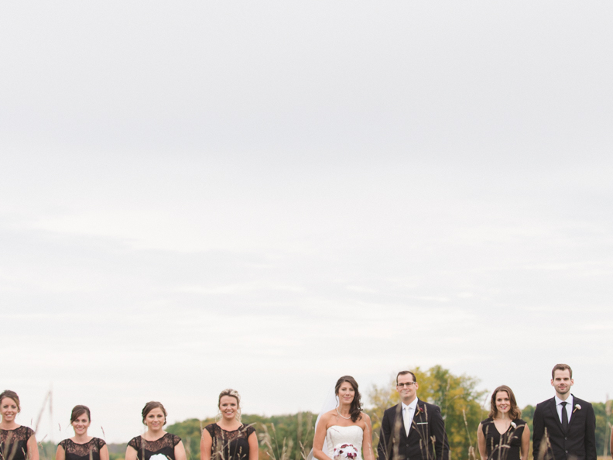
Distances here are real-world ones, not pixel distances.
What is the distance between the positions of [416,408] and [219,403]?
191 centimetres

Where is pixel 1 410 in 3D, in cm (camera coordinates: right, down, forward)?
(-288, 172, 873)

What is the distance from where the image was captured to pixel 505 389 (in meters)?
8.80

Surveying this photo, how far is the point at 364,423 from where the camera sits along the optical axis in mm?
8862

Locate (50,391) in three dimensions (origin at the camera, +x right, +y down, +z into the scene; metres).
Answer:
(-1.61, 1.03, 5.84)

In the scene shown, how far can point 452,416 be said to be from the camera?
28587 mm

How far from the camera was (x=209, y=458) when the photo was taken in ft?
29.0

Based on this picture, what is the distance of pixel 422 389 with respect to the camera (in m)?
28.6

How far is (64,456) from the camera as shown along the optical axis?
8855mm

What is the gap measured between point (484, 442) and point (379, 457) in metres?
1.08

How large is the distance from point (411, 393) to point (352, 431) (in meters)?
0.79

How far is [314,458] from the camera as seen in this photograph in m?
9.22

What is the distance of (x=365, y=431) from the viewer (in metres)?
8.83

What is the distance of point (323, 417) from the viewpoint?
902 centimetres

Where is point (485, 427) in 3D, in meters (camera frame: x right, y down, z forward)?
(1.80, 1.98, 8.96)
